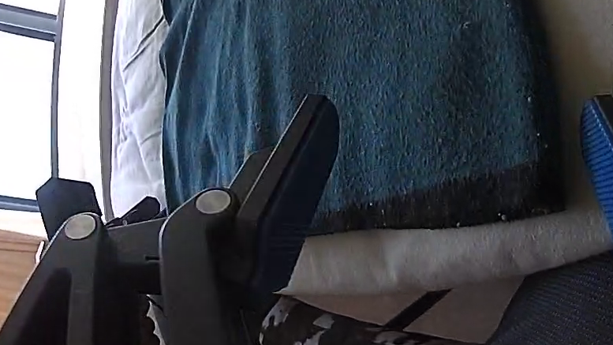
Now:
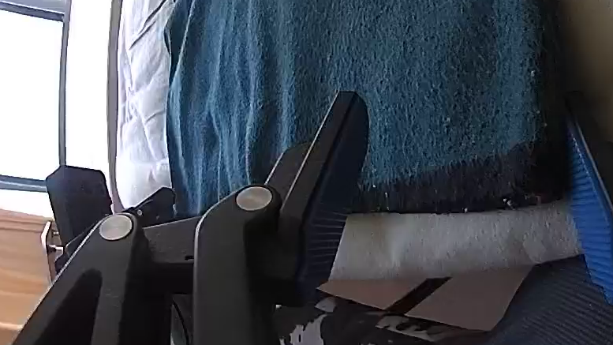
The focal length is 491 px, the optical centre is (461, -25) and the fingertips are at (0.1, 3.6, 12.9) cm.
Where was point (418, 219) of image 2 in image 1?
[413, 234]
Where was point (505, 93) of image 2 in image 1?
[497, 116]
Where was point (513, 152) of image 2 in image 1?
[516, 171]
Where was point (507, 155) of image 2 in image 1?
[505, 174]
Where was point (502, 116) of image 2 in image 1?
[495, 137]
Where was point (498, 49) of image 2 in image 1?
[487, 75]
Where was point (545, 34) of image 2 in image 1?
[536, 62]
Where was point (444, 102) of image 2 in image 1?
[436, 124]
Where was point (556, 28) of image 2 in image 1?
[545, 56]
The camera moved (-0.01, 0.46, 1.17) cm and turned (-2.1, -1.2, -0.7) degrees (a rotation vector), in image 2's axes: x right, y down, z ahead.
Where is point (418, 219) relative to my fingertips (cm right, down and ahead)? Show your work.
Same point in image 1: (413, 234)
Lens distortion: too large to triangulate
Depth by eye: about 18.6 cm
Right of the camera: about -1.8 cm
Down from the camera: about 10.2 cm
Offset = (right, down, depth) - fingertips = (-1.8, 10.2, 18.6) - (0.1, 3.6, 12.9) = (-1.9, 6.6, 5.7) cm
Would closing now pinch that exact spot? no
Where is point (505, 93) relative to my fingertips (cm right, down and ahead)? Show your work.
Same point in image 1: (497, 116)
Lens distortion: small
Without the rotation = (497, 116) rotated by (2.1, 1.2, 0.7) degrees = (505, 97)
Parallax in y = 97 - 93 = 4 px, too small to triangulate
Depth by eye: about 14.8 cm
Right of the camera: about 1.4 cm
Down from the camera: about 3.7 cm
Offset = (right, down, depth) - fingertips = (1.4, 3.7, 14.8) - (0.1, 3.6, 12.9) = (1.3, 0.1, 1.9) cm
Would closing now pinch that exact spot? no
